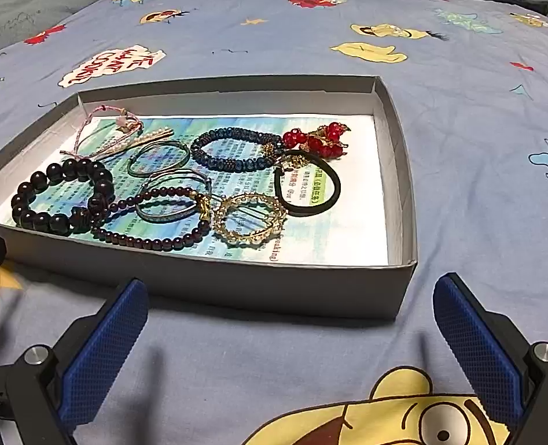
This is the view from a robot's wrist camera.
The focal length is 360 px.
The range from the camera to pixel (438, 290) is 4.2 inches.
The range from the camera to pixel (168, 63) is 16.4 inches.
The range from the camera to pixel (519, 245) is 6.5 inches.
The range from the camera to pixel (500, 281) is 5.8 inches.
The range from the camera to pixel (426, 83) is 12.8 inches.
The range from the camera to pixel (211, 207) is 8.1 inches.
